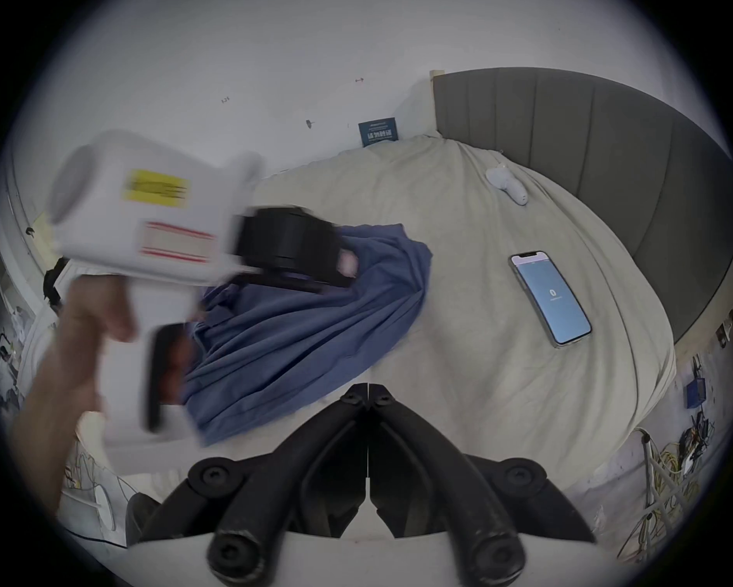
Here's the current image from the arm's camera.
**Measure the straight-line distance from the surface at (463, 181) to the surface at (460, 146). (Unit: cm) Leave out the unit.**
27.0

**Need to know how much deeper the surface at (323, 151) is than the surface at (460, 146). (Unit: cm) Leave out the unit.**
34.8

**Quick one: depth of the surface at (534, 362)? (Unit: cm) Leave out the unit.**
18.0

